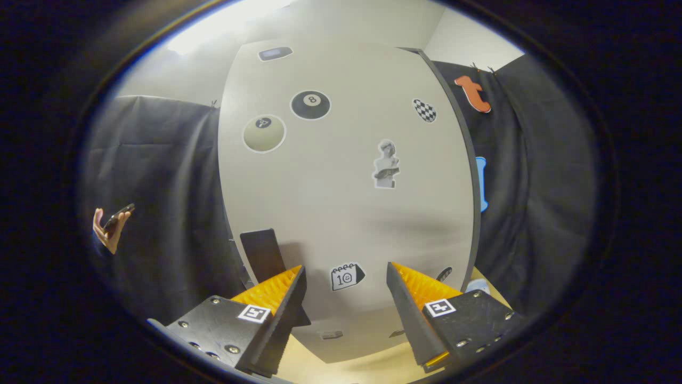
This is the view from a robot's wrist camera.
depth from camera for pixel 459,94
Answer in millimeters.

It's roughly 613 millimetres from the lens.

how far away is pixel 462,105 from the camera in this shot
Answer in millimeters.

I'd estimate 626 millimetres.

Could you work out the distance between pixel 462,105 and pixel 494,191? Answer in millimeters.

Roughly 541 millimetres in a straight line.

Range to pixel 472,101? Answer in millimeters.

Somewhere near 600 millimetres.

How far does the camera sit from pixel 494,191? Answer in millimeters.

Close to 661 millimetres.

